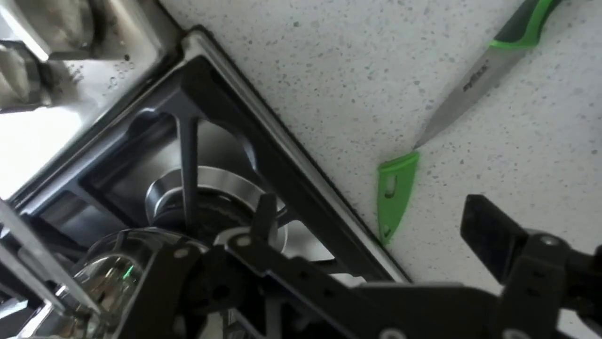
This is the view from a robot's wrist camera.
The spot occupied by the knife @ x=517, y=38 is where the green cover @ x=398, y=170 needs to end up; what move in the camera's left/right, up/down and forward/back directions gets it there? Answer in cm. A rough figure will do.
5 right, 8 up, 6 back
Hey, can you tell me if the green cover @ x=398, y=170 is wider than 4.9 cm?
Nope
